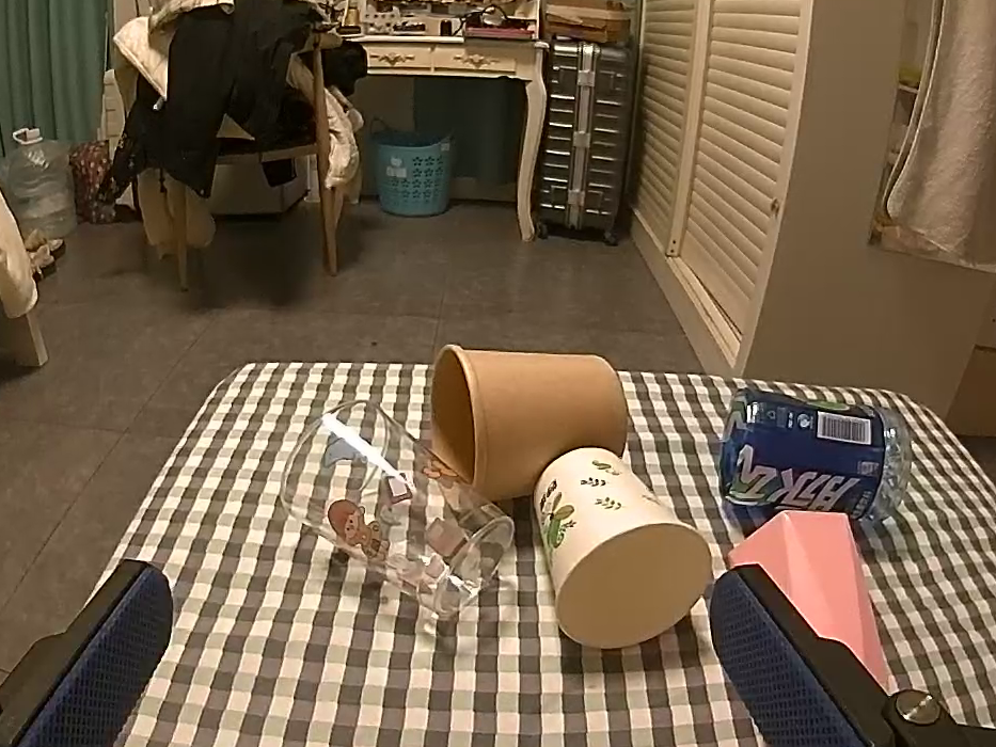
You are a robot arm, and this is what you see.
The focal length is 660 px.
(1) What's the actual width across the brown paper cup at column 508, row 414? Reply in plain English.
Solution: The span of the brown paper cup at column 508, row 414 from edge to edge is 0.073 metres.
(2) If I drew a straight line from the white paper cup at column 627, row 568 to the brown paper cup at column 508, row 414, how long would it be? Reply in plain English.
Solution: The brown paper cup at column 508, row 414 lies at a distance from the white paper cup at column 627, row 568 of about 0.098 metres.
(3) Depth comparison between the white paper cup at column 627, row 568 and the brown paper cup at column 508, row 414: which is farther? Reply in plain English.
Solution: As for the white paper cup at column 627, row 568 and the brown paper cup at column 508, row 414, the farther away is the brown paper cup.
